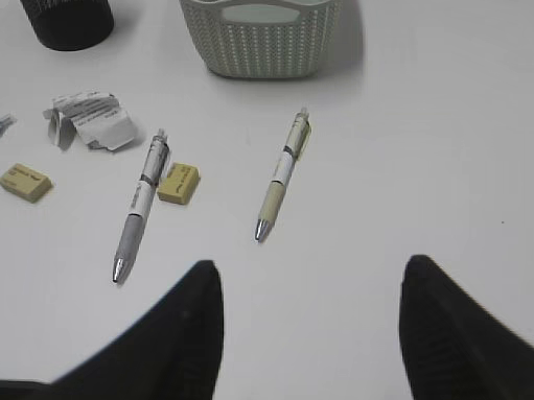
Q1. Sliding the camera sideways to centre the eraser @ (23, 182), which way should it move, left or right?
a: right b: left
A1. b

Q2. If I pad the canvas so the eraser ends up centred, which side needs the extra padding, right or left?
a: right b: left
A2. b

